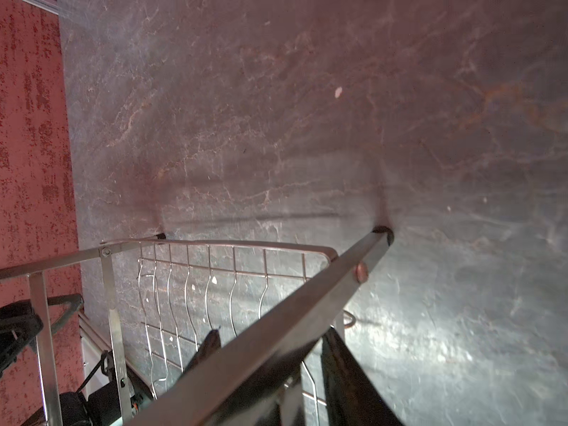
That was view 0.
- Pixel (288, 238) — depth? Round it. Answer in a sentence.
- It's 0.23 m away.
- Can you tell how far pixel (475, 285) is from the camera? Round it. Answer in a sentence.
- I'd say 0.16 m.
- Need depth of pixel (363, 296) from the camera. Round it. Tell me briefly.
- About 0.20 m from the camera.
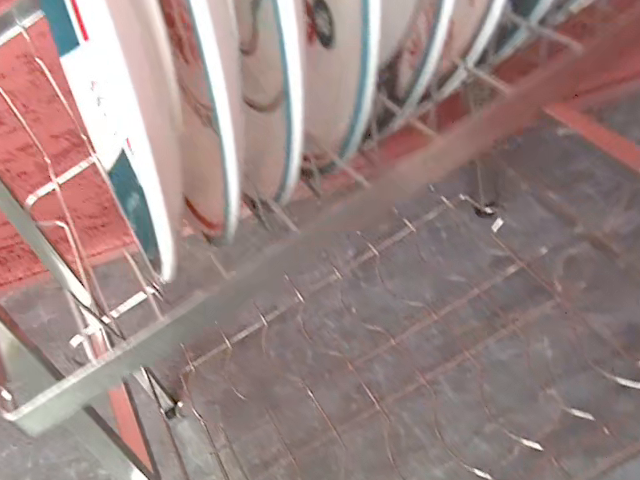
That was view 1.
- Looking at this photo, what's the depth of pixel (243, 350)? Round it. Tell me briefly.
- Around 0.59 m.
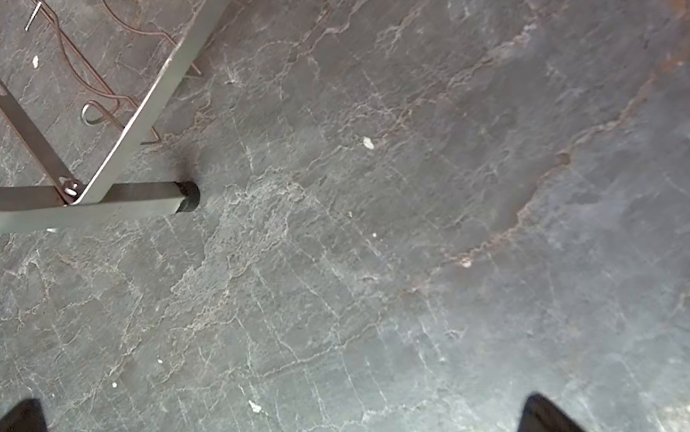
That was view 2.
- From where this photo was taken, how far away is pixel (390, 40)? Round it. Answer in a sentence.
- It's 0.22 m away.
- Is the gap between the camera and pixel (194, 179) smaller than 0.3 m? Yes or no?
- yes
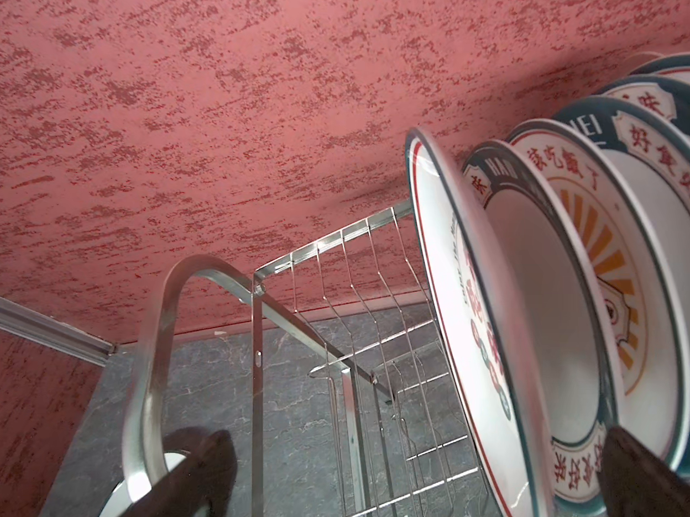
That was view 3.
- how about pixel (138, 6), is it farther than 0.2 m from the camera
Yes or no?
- yes
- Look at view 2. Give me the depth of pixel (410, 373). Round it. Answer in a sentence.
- The camera is 0.23 m from pixel (410, 373).
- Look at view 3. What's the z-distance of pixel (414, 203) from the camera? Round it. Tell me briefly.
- 0.25 m from the camera.
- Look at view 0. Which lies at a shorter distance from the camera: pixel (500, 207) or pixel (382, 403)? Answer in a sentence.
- Pixel (382, 403) is in front.
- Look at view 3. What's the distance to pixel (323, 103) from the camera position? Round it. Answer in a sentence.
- It's roughly 0.37 m from the lens.
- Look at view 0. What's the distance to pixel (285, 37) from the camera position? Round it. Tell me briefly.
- Depth: 0.21 m.
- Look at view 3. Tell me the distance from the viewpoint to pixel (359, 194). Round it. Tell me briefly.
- About 0.47 m from the camera.
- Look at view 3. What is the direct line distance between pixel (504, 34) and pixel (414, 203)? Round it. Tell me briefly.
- 0.18 m or so.
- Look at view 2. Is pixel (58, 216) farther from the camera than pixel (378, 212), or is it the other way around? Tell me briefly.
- Farther: pixel (378, 212)
